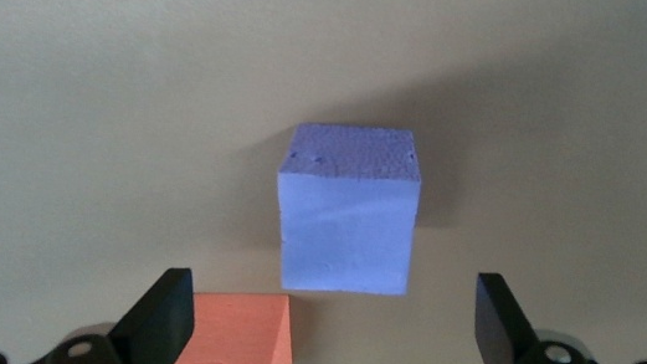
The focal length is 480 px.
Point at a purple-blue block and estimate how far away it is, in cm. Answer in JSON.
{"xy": [349, 179], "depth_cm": 20.5}
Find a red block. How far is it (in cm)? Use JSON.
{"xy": [235, 362], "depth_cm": 25.5}
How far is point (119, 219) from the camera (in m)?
0.282
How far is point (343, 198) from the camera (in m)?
0.208
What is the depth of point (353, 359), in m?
0.319
